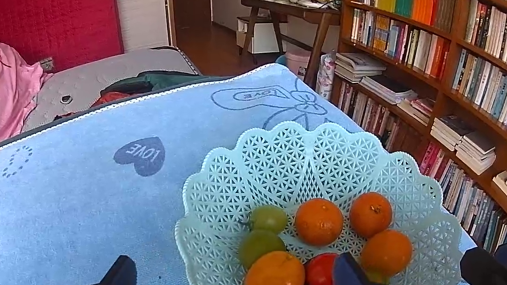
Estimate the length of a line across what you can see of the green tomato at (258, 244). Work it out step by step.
Real size ~ 3.1 cm
Edge pixels: (238, 255), (277, 236)
Apparent size = sqrt((277 - 238)**2 + (255 - 236)**2) = 43 px
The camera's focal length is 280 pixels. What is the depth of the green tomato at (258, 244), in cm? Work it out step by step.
Depth = focal length * real size / apparent size = 280 * 3.1 / 43 = 20.2 cm
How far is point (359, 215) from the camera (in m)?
0.210
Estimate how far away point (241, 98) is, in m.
0.408
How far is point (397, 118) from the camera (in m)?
1.335
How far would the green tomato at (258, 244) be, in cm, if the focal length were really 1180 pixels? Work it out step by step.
Depth = focal length * real size / apparent size = 1180 * 3.1 / 43 = 85.1 cm
